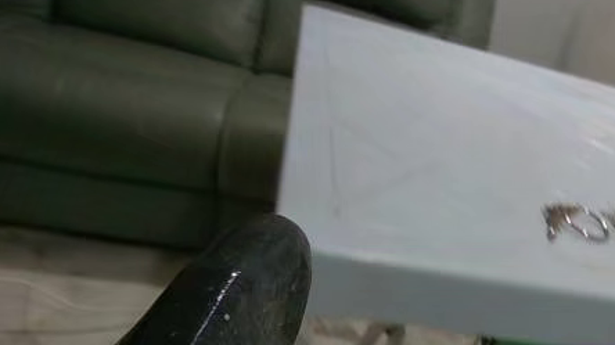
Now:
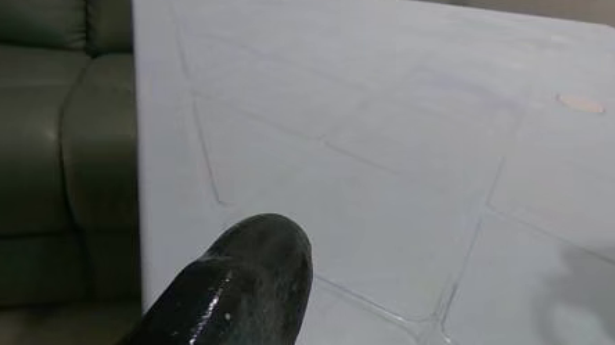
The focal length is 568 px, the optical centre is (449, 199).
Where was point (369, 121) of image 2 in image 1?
[424, 102]
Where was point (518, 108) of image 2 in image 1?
[535, 121]
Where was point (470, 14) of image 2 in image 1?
[539, 72]
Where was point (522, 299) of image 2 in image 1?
[469, 178]
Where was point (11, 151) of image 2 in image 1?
[191, 123]
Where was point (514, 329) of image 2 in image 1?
[456, 183]
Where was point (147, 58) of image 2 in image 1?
[301, 49]
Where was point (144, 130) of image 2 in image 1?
[292, 77]
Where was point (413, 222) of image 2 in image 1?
[425, 141]
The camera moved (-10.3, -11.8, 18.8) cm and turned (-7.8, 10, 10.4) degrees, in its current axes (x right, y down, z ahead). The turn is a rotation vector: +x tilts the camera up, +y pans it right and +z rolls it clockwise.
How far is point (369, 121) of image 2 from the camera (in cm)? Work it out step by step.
In image 1: (424, 102)
Lens distortion: small
With the camera's turn undone = (424, 102) rotated by (7.8, -10, -10.4) degrees = (295, 32)
Disparity in y = 32 - 121 = -89 px
Pixels from centre = 32 - 199 = -167 px
Depth = (focal length * move down - pixels from centre * move ahead) / disparity = (568 * (-11.8) - (-167) * 18.8) / (-89) = (-6702.4 - (-3139.6)) / (-89) = -3562.8 / (-89) = 40.0 cm
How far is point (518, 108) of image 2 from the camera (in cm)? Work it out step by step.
In image 1: (535, 121)
Lens distortion: small
With the camera's turn undone = (535, 121) rotated by (7.8, -10, -10.4) degrees = (414, 36)
Disparity in x = 414 - 518 = -104 px
Pixels from centre = 414 - 449 = -35 px
Depth = (focal length * move right - pixels from centre * move ahead) / disparity = (568 * (-10.3) - (-35) * 18.8) / (-104) = (-5850.4 - (-658)) / (-104) = -5192.4 / (-104) = 49.9 cm
